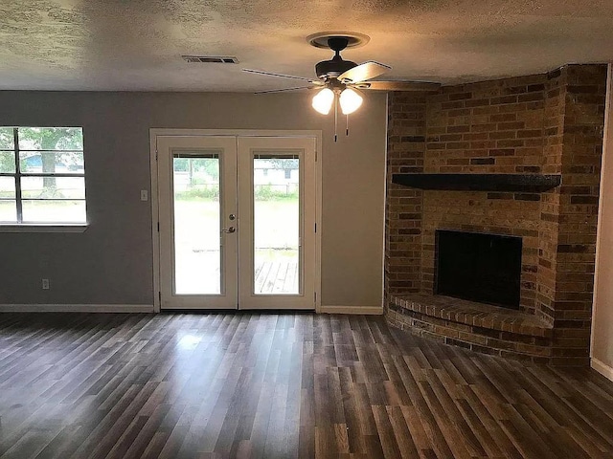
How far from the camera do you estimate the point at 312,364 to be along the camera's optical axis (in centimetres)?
403

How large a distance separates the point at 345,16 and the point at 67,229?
13.3 ft

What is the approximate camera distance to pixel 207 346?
4430 millimetres

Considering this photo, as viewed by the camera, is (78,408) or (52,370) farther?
(52,370)

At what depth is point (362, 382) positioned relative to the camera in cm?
368

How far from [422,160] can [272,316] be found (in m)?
2.22

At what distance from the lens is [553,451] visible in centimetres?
278

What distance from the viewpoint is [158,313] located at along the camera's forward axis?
549 centimetres

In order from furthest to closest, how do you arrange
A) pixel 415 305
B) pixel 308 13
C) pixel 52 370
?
pixel 415 305, pixel 52 370, pixel 308 13

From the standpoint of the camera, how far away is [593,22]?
106 inches

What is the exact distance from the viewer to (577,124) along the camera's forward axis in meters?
3.90

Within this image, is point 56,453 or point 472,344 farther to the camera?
point 472,344

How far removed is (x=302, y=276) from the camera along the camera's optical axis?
5488 mm

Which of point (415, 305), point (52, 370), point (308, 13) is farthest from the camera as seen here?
point (415, 305)

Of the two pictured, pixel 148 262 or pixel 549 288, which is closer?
pixel 549 288

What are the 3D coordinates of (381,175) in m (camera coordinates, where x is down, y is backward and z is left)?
(-0.56, -5.31, -0.78)

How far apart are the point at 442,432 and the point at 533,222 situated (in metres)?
2.16

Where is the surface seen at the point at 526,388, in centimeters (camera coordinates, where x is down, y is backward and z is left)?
(112, -360, -155)

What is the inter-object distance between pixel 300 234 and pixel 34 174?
2870 mm

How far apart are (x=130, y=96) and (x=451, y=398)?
13.7 ft

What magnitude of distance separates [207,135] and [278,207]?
1.04 metres

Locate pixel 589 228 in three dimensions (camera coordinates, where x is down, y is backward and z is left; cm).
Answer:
(-1, -395, -219)

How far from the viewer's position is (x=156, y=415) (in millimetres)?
3164
